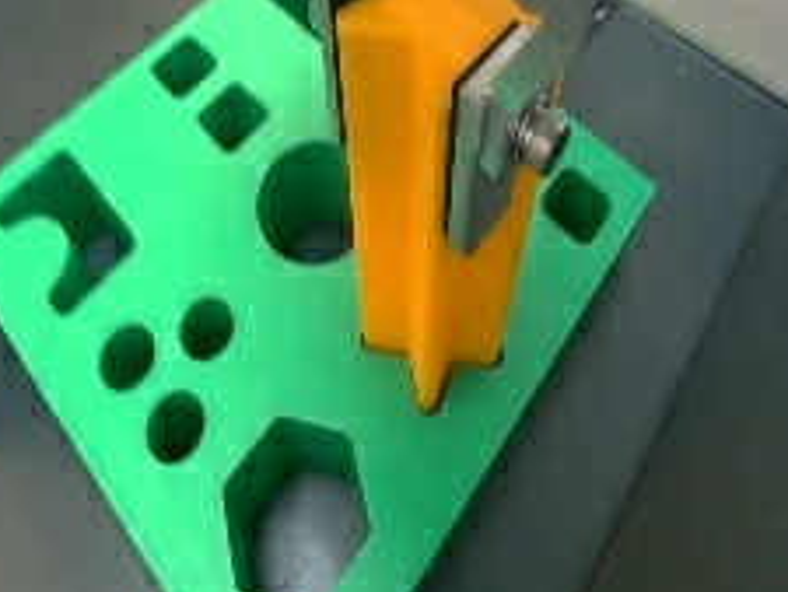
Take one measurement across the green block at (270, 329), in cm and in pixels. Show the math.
True size ≈ 23.7 cm
Edge pixels: (13, 164), (484, 467)
Size in the image = √((484 − 13)² + (467 − 164)²) = 560 px
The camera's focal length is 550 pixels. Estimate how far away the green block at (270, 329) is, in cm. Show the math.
Depth = focal length × true size ÷ size in the image = 550 × 23.7 ÷ 560 = 23.3 cm
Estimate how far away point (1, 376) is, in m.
0.266
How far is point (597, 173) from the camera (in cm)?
25.5
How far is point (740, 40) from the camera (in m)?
0.069
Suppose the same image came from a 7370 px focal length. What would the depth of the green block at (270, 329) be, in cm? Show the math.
Depth = focal length × true size ÷ size in the image = 7370 × 23.7 ÷ 560 = 311.9 cm
